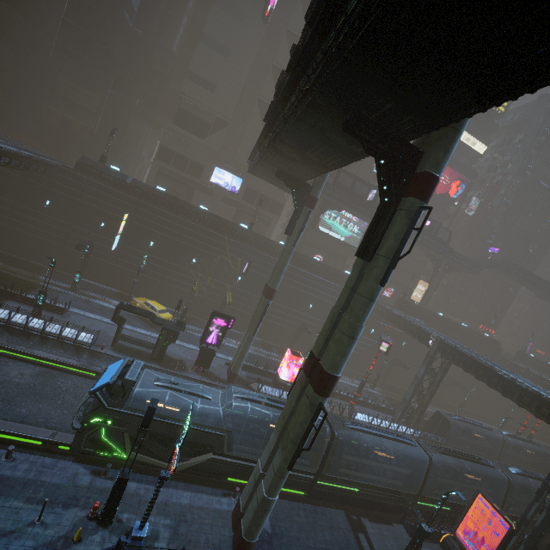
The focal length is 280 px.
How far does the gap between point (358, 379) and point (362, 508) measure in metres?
24.5

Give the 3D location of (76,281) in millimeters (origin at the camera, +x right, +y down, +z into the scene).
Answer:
(-22082, 719, 30656)

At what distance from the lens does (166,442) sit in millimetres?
14945

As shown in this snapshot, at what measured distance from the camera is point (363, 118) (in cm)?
1046

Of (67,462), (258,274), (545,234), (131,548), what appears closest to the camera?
(131,548)

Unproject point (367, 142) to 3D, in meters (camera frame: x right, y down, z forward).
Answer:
(3.64, -5.24, 10.84)

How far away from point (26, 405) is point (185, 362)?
466 inches

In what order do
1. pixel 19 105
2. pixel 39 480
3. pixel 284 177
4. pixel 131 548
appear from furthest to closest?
pixel 19 105, pixel 284 177, pixel 39 480, pixel 131 548

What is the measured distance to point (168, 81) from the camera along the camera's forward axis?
47.5 meters

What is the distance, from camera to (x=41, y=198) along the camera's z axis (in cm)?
3234

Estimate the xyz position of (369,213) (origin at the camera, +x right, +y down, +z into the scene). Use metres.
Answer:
(14.04, -9.17, 41.03)

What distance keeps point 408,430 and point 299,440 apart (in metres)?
26.9

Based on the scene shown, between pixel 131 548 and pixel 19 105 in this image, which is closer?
pixel 131 548

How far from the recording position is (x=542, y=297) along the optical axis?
5609 centimetres

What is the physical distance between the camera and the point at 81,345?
22.6 metres

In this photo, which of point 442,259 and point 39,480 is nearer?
point 39,480

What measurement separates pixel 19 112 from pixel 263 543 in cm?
6134

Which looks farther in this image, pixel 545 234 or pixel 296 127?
pixel 545 234

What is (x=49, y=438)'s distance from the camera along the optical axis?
1493cm

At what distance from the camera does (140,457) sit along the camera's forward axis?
15094mm

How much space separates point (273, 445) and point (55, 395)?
15460 millimetres

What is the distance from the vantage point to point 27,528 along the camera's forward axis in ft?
36.0

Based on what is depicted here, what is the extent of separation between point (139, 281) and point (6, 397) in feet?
67.8
